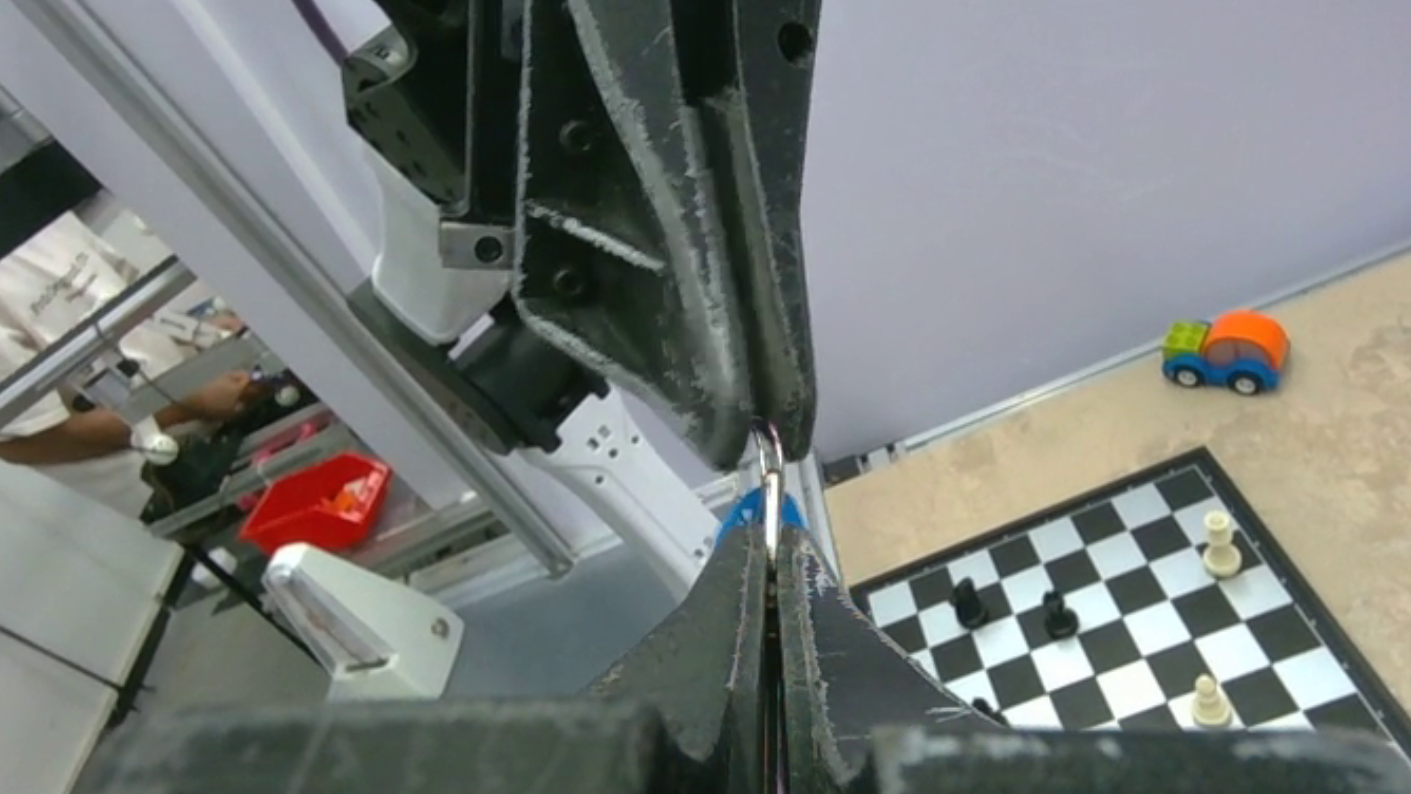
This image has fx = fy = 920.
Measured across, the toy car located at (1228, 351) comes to 6 centimeters.
